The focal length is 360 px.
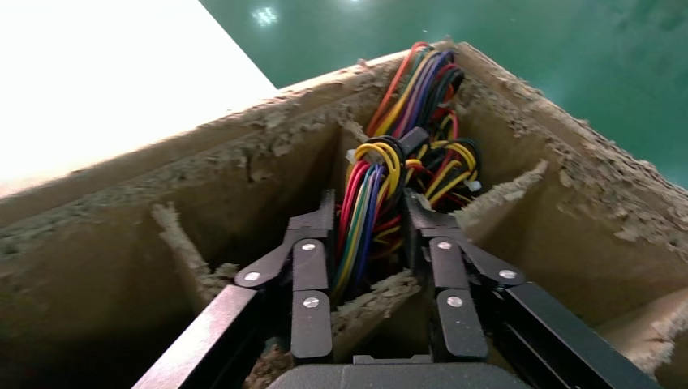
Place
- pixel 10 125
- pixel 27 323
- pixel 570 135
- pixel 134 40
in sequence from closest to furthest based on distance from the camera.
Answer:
pixel 27 323
pixel 570 135
pixel 10 125
pixel 134 40

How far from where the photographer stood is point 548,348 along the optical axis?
0.083 m

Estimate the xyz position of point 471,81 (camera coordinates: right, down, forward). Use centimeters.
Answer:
(7.4, -7.0, 20.9)

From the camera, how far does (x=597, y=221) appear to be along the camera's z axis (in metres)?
0.183

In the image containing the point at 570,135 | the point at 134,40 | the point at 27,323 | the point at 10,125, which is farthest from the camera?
the point at 134,40

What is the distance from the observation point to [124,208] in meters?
0.138

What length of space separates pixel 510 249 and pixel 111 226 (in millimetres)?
218

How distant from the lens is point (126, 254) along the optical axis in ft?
0.495

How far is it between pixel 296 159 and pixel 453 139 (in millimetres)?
82

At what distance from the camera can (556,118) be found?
0.613 ft

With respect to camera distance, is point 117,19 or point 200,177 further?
point 117,19

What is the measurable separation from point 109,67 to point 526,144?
0.592 meters

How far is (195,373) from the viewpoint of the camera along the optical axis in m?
0.074

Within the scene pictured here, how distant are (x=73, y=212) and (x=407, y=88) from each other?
0.486ft

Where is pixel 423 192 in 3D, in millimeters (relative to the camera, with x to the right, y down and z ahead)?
(36, -3, 167)

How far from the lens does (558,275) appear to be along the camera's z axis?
0.211 metres

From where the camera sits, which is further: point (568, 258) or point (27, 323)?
point (568, 258)

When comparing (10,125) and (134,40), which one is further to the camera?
(134,40)

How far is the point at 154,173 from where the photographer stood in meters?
0.139

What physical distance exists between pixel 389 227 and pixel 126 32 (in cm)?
64.2

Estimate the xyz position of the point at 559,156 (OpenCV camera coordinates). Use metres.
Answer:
(0.114, -0.023, 0.188)

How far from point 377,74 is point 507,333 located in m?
0.137

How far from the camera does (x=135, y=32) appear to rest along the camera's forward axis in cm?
58.3
